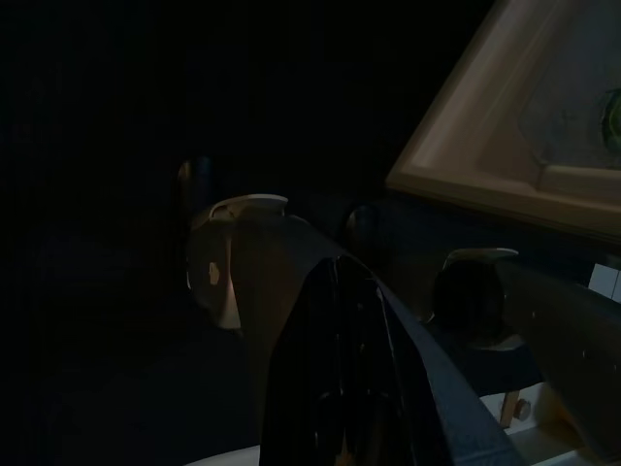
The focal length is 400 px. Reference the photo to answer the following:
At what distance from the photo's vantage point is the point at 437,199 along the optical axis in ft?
1.85

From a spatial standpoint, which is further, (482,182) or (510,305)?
(482,182)

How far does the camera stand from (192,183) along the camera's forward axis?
0.56 meters

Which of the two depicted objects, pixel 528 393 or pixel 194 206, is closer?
pixel 194 206

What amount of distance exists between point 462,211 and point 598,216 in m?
0.17

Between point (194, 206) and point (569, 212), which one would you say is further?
point (194, 206)

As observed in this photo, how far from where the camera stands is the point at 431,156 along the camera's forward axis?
614mm

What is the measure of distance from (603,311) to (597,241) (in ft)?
0.33

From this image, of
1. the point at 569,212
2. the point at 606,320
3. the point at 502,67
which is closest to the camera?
the point at 606,320

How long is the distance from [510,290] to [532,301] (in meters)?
0.03

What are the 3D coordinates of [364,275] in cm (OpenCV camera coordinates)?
(1.3, 1.1, 10.3)

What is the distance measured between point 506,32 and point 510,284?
402mm

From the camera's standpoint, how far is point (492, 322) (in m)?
0.37

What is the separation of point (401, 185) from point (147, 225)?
0.40m

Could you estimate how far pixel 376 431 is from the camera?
66 mm

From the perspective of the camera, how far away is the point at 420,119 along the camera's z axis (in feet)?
2.16

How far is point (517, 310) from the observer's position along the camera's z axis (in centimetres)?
33.0

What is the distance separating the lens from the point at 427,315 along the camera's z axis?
0.46 m

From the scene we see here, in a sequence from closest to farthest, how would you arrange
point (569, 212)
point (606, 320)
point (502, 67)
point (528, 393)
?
1. point (606, 320)
2. point (569, 212)
3. point (502, 67)
4. point (528, 393)

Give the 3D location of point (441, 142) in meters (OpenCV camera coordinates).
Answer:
(0.195, -0.137, 0.605)

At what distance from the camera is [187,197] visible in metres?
0.57

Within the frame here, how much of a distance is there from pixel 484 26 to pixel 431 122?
170 millimetres

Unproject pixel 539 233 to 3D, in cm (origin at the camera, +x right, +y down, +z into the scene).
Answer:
(23.3, 0.2, 40.8)
